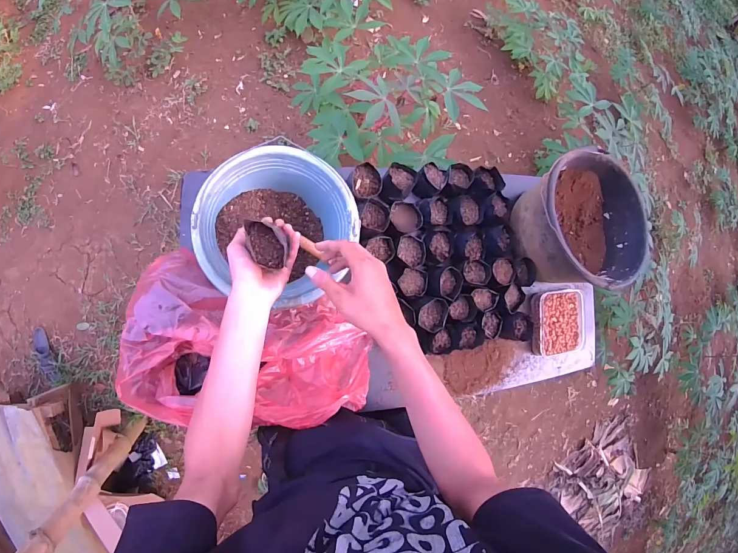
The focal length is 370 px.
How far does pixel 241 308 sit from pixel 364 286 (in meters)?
0.153

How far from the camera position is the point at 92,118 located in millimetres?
1281

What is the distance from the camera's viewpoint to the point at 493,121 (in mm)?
1659

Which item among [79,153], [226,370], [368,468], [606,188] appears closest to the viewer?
[226,370]

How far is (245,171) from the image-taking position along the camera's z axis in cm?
57.2

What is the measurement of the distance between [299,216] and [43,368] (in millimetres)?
1458

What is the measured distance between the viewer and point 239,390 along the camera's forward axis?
1.352 feet

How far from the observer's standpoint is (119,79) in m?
1.195

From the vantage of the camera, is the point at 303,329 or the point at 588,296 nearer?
the point at 303,329

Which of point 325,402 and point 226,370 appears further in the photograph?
point 325,402

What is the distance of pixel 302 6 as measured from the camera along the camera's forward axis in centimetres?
110.5

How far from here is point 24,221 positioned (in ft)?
3.865

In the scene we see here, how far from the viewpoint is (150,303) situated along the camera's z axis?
52.1cm

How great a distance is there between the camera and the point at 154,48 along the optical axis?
49.04 inches

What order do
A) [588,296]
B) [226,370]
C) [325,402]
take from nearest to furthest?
1. [226,370]
2. [325,402]
3. [588,296]

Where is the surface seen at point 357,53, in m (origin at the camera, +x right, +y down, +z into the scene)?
(-0.021, -1.035, 1.516)

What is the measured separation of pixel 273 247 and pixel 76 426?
4.342ft

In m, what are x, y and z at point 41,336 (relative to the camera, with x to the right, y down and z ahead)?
(-1.404, 0.291, 1.144)

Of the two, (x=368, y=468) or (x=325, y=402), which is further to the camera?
(x=325, y=402)

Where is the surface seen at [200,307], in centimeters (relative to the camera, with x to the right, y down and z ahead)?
(-27.1, 5.2, 56.1)

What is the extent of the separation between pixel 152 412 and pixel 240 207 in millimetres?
383

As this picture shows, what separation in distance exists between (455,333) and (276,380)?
0.353 m

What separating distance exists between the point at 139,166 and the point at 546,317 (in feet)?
5.232
